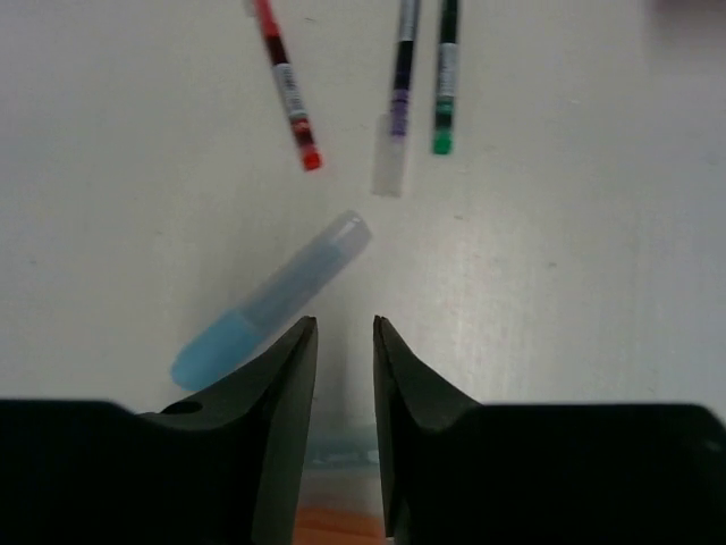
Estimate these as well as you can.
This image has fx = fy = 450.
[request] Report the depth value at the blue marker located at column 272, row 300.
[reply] 0.227 meters
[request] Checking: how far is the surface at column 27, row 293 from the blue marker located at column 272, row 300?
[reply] 0.133 meters
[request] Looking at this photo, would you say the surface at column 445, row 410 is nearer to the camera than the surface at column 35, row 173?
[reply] yes
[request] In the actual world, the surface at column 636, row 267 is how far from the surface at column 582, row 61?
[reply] 0.115 meters
